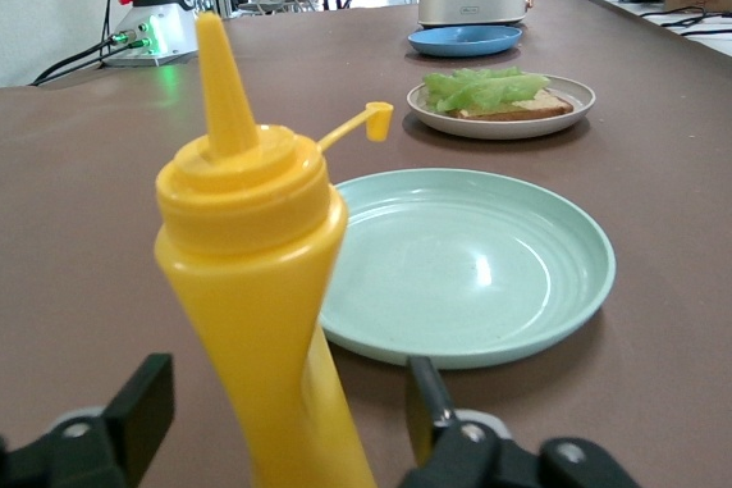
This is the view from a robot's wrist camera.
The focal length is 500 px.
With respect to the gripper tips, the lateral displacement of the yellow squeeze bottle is 3mm to the left.
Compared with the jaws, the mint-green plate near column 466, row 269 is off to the right.
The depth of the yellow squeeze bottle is 92mm.
